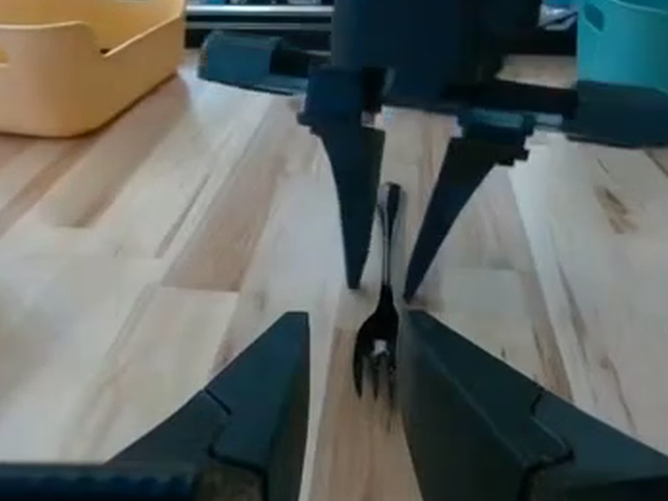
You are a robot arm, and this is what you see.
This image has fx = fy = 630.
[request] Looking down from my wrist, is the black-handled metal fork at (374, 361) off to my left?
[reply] No
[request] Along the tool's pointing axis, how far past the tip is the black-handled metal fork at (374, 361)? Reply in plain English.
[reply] Moving straight along its axis, the tool tip reaches the level of the black-handled metal fork at (374, 361) after 0.110 metres.
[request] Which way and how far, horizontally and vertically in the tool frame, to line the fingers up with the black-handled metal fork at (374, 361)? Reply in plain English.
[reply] To center the black-handled metal fork at (374, 361) on the tool axis, the gripper moves 0.016 metres right and 0.072 metres down.
